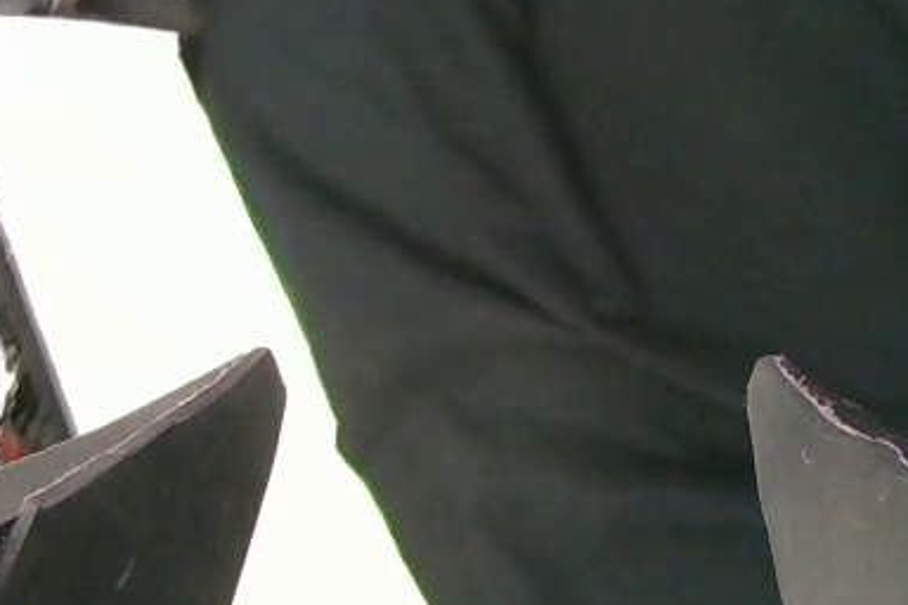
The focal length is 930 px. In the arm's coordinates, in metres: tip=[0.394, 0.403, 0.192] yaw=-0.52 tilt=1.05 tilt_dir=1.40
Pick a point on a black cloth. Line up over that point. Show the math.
Black cloth: at (691, 31)
Going straight down, the gripper lands at: (805, 355)
Offset right in the image: about -0.036 m
Offset up in the image: about 0.109 m
Image right, in the arm's axes = (cos(yaw), sin(yaw)) = (cos(-0.52), sin(-0.52)) = (0.868, -0.497)
Image up, in the arm's axes = (-sin(yaw), cos(yaw)) = (0.497, 0.868)
Move = offset right * image right + offset up * image up = -0.036 * (0.868, -0.497) + 0.109 * (0.497, 0.868) = (0.023, 0.113) m
Target = tip + move = (0.394, 0.403) + (0.023, 0.113) = (0.417, 0.516) m
Length of the move = sqrt(0.023^2 + 0.113^2) = 0.115 m
Lined up before the move (within 0.02 m)? 0.115 >= 0.02, so no
